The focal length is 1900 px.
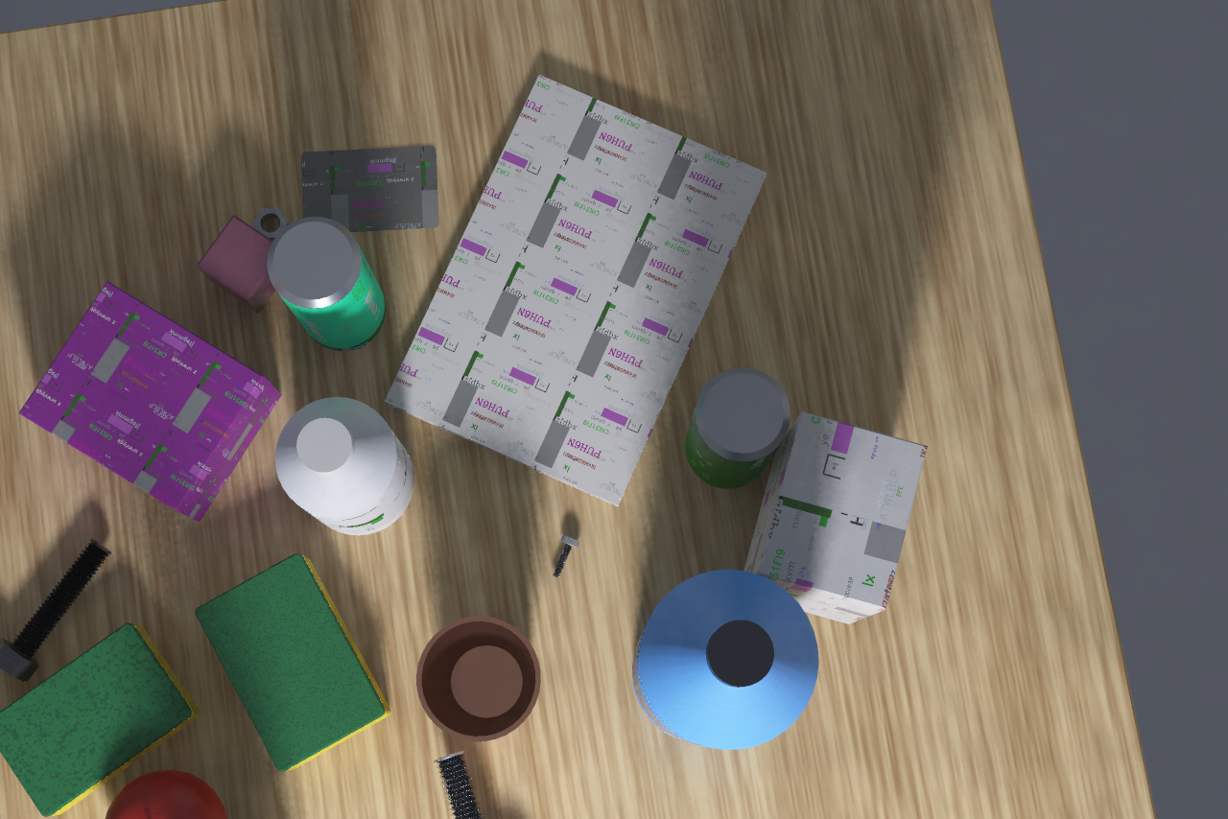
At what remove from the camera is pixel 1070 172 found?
2039 mm

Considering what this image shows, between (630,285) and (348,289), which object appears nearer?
(348,289)

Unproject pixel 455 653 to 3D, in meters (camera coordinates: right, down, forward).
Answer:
(-0.095, 0.146, 1.141)

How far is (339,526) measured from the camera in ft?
3.696

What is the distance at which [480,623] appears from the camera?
1.092 m

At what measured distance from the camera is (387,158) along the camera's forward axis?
47.76 inches

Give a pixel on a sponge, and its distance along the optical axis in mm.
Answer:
(93, 719), 1126 mm

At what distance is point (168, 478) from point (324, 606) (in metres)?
0.119

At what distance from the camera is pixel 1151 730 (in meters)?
1.943

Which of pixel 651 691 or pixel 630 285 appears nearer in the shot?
pixel 651 691

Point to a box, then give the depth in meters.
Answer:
(152, 402), 1.120 meters

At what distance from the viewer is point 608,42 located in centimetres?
122.8

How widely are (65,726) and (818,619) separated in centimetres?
45.6

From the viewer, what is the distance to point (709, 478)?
1151 mm

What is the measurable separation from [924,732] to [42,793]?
527 millimetres

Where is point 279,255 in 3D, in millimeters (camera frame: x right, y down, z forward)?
(-187, -86, 1066)

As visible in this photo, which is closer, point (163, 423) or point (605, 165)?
point (163, 423)

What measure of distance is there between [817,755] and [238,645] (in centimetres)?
35.4

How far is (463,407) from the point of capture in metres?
1.178
